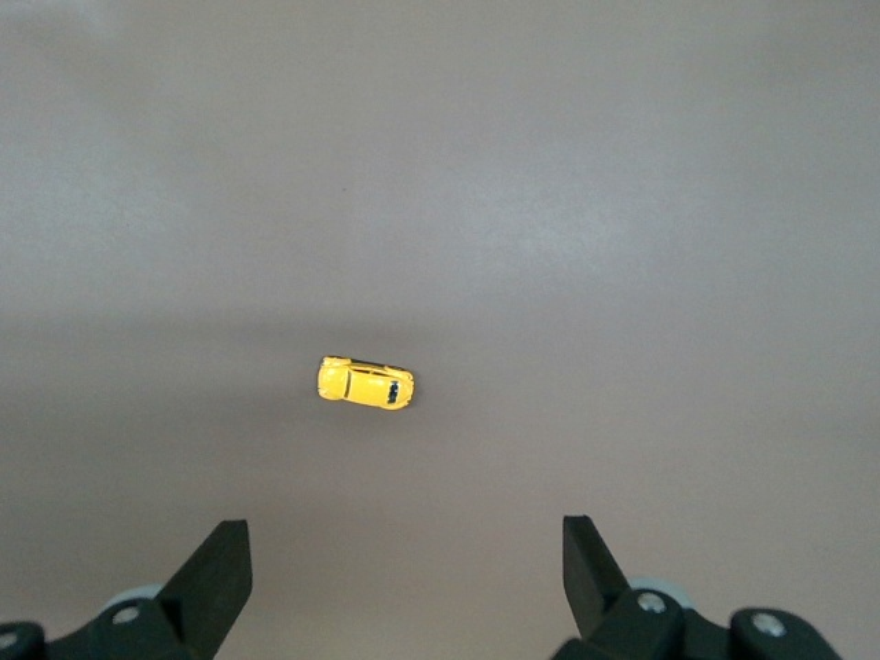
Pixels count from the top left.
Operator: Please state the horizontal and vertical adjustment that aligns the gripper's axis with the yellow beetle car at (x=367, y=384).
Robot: left 6.6 cm / down 4.3 cm
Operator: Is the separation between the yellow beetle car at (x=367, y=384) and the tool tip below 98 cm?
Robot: yes
